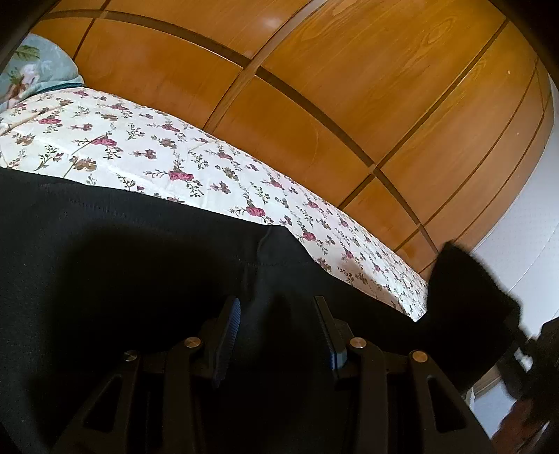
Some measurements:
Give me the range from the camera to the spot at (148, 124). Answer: about 0.224m
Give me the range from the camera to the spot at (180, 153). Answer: about 0.232m
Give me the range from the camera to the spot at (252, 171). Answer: about 0.328m
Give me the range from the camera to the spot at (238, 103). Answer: about 0.332m
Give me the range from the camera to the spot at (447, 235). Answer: about 0.713m
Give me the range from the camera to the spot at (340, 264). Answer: about 0.307m
